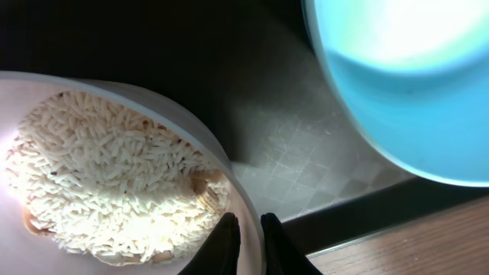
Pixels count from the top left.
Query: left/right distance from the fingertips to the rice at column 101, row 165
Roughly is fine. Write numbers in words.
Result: fifty-nine millimetres left
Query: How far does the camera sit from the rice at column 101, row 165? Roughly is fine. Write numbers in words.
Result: one hundred two millimetres
